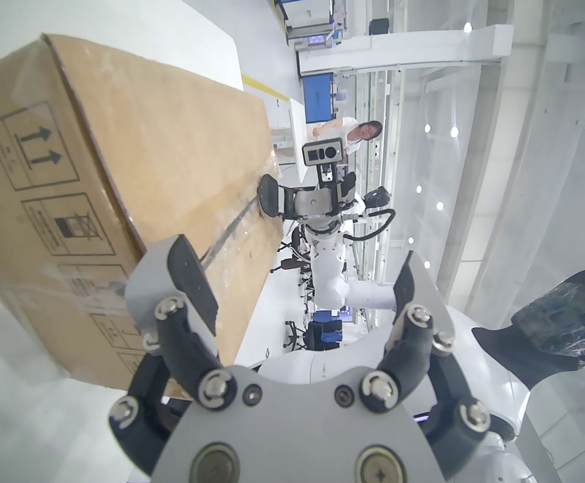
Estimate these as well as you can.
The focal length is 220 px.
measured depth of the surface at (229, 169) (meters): 0.2
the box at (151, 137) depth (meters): 0.1
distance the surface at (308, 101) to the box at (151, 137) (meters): 6.8
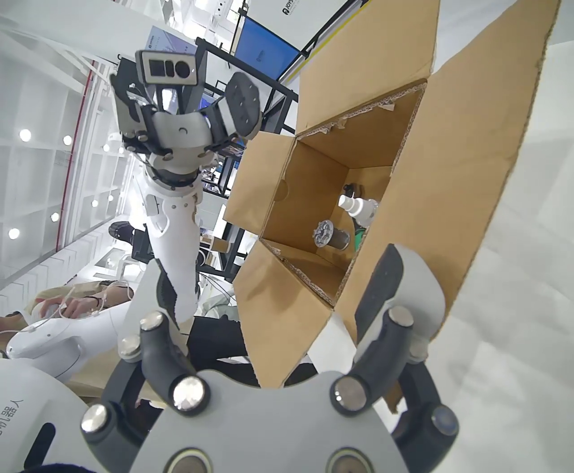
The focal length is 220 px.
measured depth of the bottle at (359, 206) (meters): 0.3
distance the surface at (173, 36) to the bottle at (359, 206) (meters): 4.1
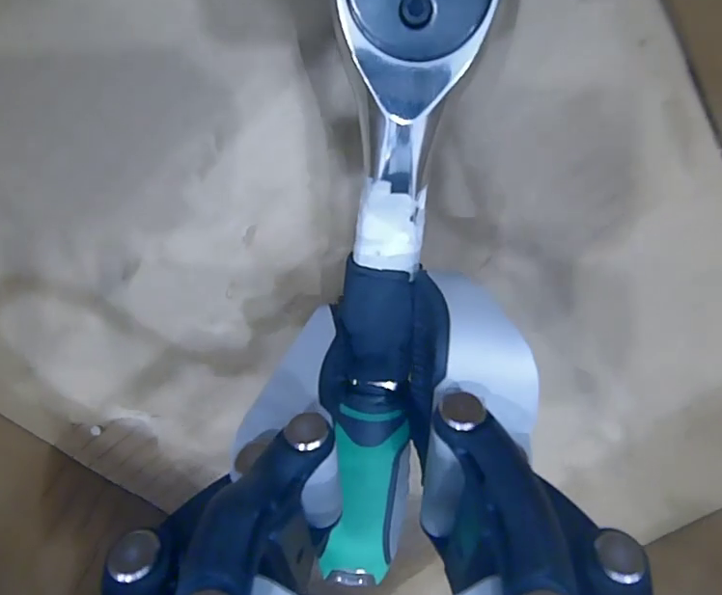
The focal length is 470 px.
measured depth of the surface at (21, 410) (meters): 0.2
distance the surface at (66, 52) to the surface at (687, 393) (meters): 0.2
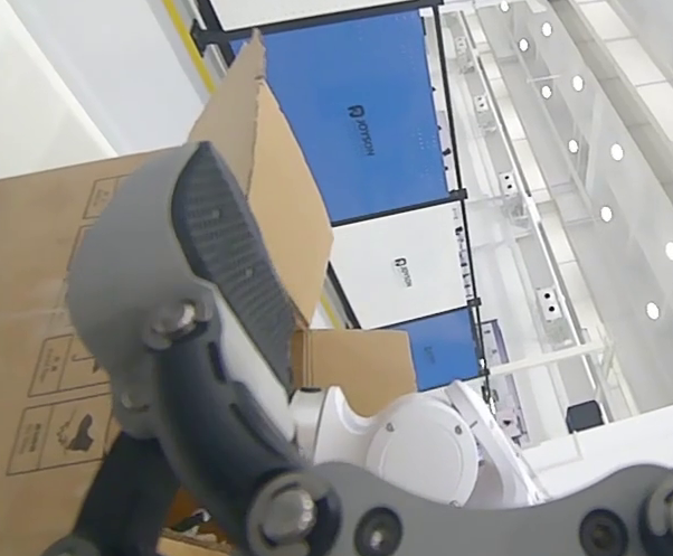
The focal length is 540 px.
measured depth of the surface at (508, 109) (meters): 7.6
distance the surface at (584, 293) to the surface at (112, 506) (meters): 7.4
